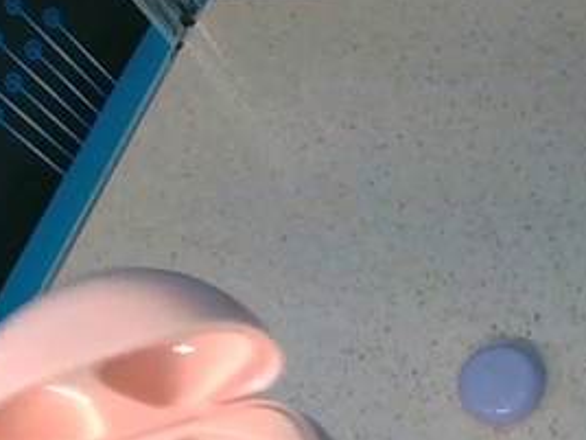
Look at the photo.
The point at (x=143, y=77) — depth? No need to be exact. 89 centimetres
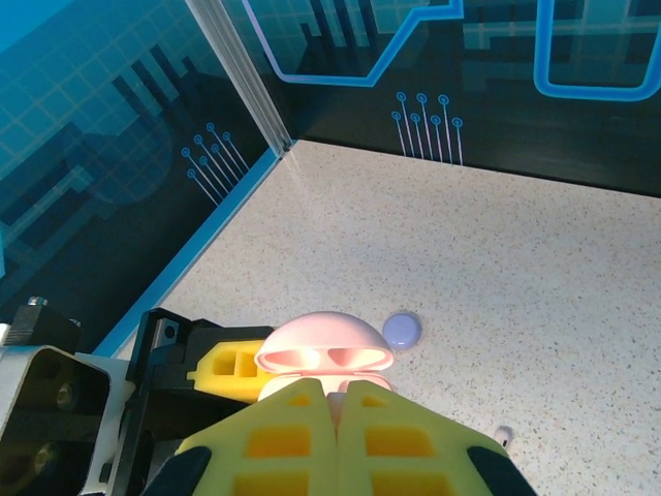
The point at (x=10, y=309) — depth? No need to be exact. 62 centimetres
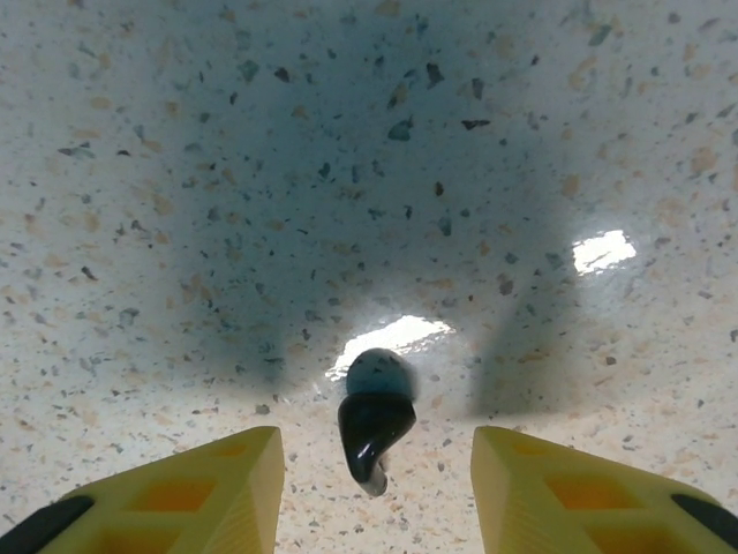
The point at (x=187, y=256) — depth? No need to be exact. 9 centimetres
